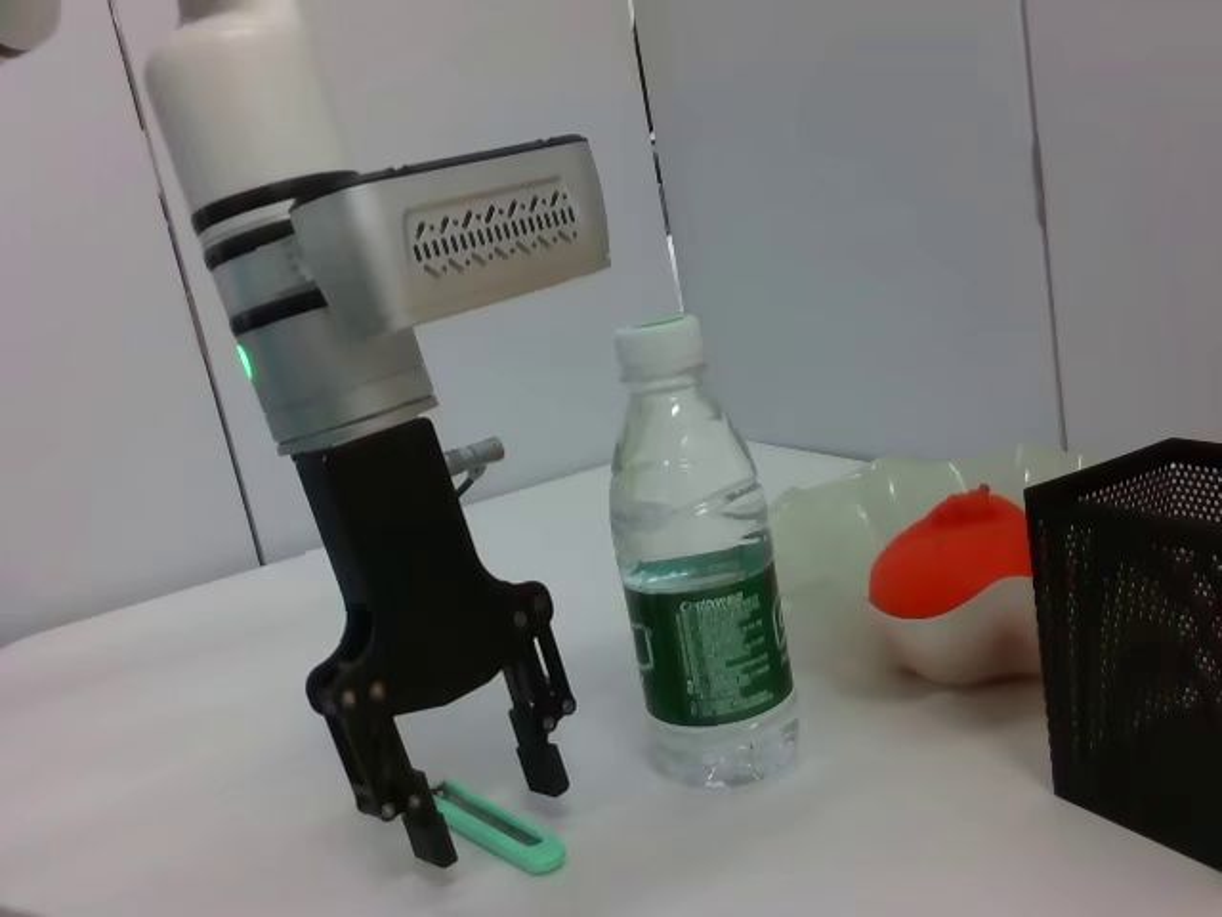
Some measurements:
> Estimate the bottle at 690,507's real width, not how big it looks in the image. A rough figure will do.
6 centimetres
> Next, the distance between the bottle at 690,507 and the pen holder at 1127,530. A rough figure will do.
14 centimetres
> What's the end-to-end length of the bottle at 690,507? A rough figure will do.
18 centimetres
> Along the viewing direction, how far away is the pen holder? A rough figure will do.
34 centimetres
